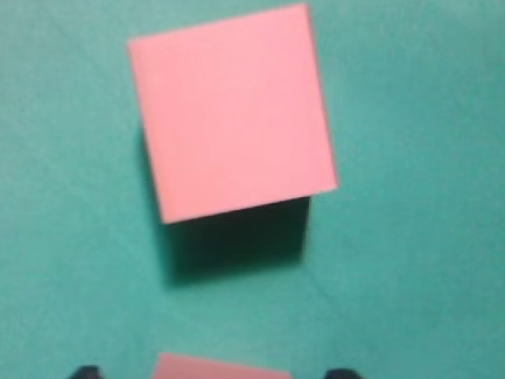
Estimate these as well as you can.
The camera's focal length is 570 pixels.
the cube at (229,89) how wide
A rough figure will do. 0.03 m
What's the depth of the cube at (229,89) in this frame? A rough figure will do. 0.10 m
